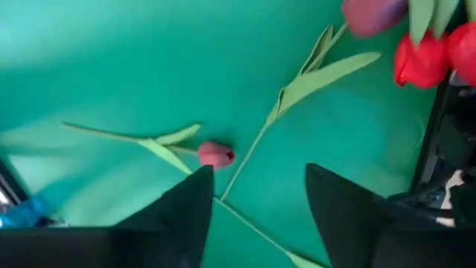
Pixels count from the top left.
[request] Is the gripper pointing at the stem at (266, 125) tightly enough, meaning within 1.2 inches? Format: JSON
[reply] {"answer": false}
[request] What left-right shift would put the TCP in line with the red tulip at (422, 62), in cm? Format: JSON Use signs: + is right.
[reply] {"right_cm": 12.6}
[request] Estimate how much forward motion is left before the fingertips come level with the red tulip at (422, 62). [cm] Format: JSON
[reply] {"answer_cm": 8.8}
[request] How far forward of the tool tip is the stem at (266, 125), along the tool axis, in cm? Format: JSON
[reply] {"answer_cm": 17.0}
